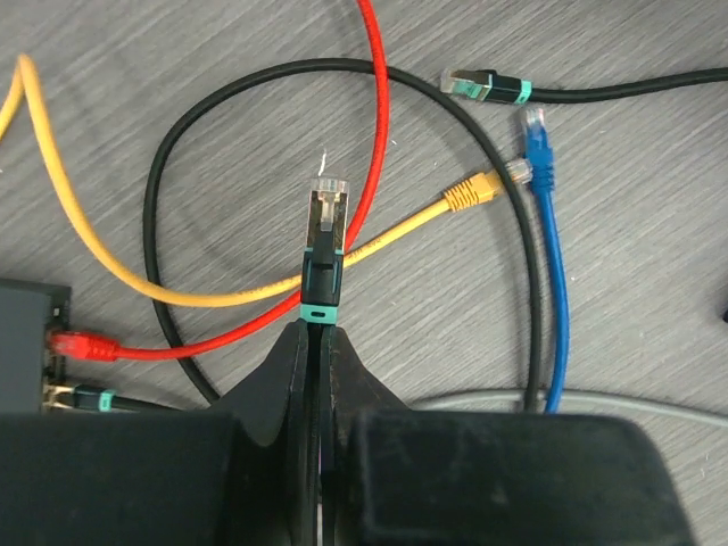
The camera is separated from the spot at (38, 160) by 25.2 cm.
The spot at (385, 32) lies at a distance from the spot at (130, 165) of about 15.2 cm.
In the real scene, the spot at (494, 382) and the spot at (102, 342) are separated by 21.3 cm, point to point.
The actual distance between the spot at (504, 117) and the spot at (38, 160) is close to 25.2 cm.
The image puts the spot at (494, 382) at a depth of 27.8 cm.
